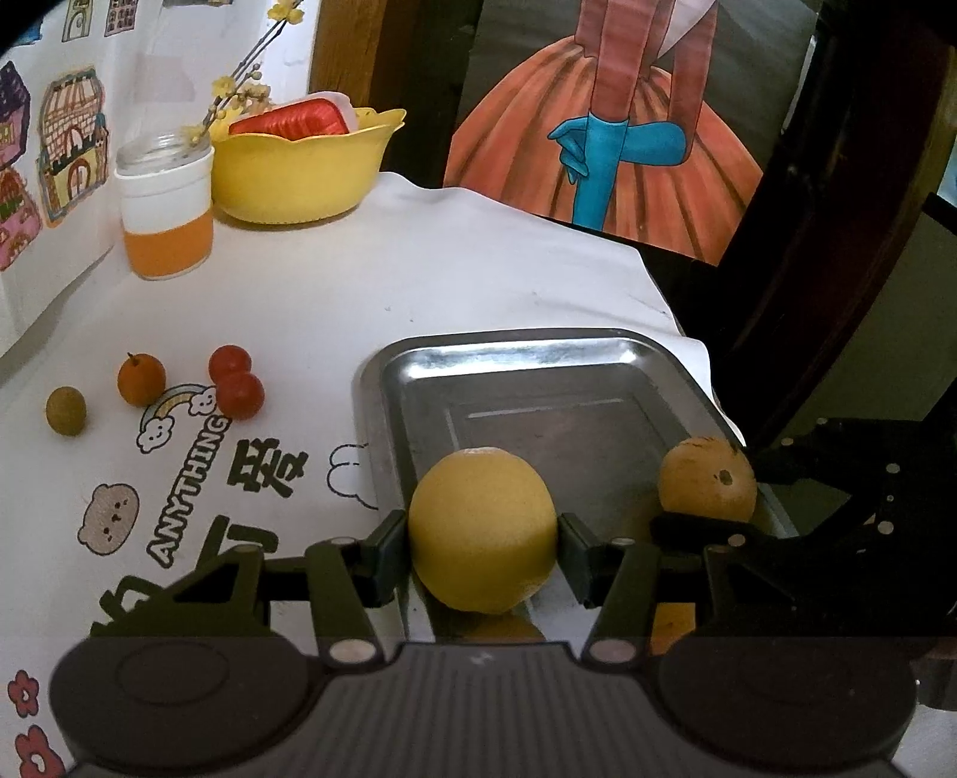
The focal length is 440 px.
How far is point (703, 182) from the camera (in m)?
0.688
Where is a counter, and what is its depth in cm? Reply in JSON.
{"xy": [418, 269], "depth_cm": 34.5}
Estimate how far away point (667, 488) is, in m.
0.189
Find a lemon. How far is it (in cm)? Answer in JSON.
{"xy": [482, 530], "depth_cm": 12.9}
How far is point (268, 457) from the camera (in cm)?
19.4
